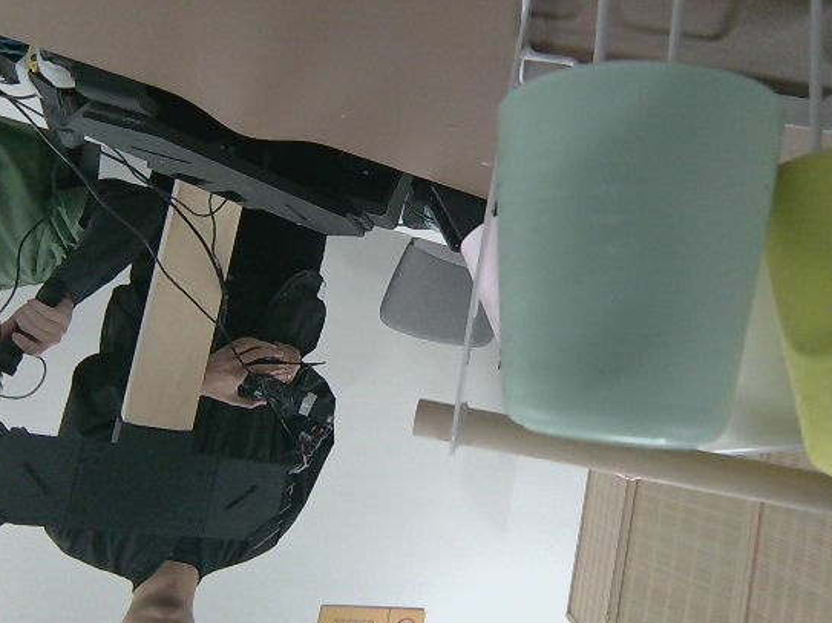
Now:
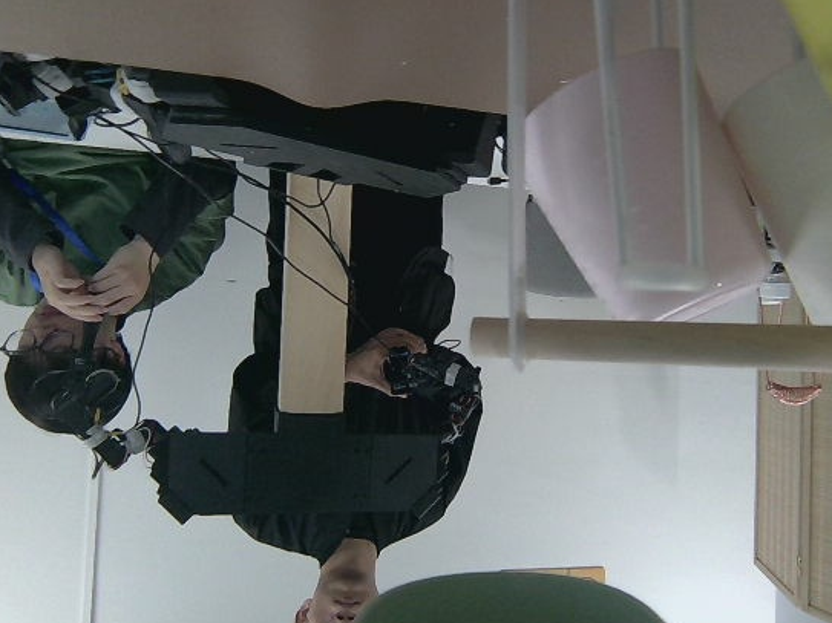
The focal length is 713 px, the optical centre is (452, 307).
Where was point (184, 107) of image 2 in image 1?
[103, 105]
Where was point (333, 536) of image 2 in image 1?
[153, 558]
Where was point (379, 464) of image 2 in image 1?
[222, 488]
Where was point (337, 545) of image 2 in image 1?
[156, 568]
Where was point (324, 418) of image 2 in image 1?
[170, 434]
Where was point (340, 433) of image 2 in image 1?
[186, 453]
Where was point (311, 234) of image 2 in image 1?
[192, 242]
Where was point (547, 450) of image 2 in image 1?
[387, 487]
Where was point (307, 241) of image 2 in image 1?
[185, 248]
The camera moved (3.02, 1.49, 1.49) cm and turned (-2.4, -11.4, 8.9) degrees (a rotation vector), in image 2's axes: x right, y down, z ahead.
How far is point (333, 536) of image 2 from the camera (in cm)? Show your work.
Same point in image 1: (153, 558)
Lens distortion: small
Corrected for the turn = (153, 558) rotated by (2.4, 11.4, -8.9) degrees = (348, 542)
Shift in x = 348 - 333 = 15 px
Pixels from centre = 348 - 452 = -104 px
Depth = (focal length * move right - pixels from centre * move ahead) / shift = (713 * 3.02 - (-104) * 1.49) / 15 = (2153.26 - (-154.96)) / 15 = 2308.22 / 15 = 153.9 cm
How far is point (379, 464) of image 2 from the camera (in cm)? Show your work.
Same point in image 1: (222, 488)
Lens distortion: small
Corrected for the turn = (222, 488) rotated by (2.4, 11.4, -8.9) degrees = (399, 471)
Shift in x = 399 - 379 = 20 px
Pixels from centre = 399 - 452 = -53 px
Depth = (focal length * move right - pixels from centre * move ahead) / shift = (713 * 3.02 - (-53) * 1.49) / 20 = (2153.26 - (-78.97)) / 20 = 2232.23 / 20 = 111.6 cm
